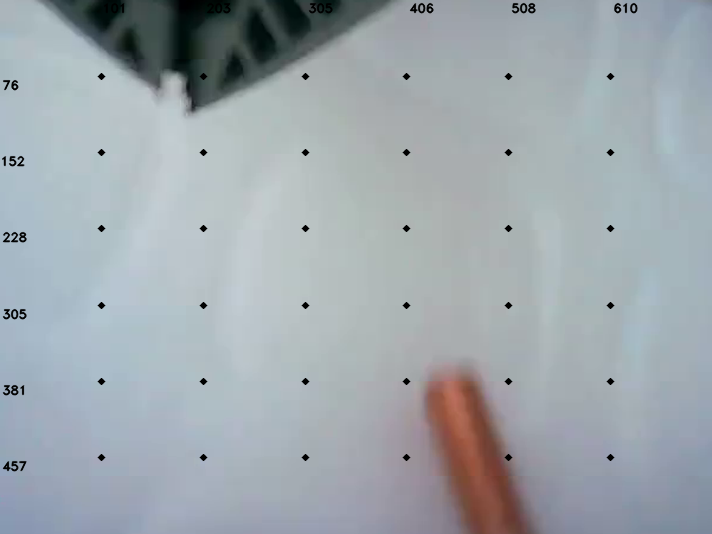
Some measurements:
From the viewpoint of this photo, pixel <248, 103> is 17.6 centimeters away.
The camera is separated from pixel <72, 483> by 23.2 centimeters.
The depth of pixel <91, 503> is 23.5 centimeters.
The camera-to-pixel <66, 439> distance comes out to 23.0 centimeters.
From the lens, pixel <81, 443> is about 23.1 centimeters away.
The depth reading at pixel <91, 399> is 22.7 centimeters.
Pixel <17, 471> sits 23.1 centimeters from the camera.
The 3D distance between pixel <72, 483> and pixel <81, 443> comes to 1.9 centimeters.
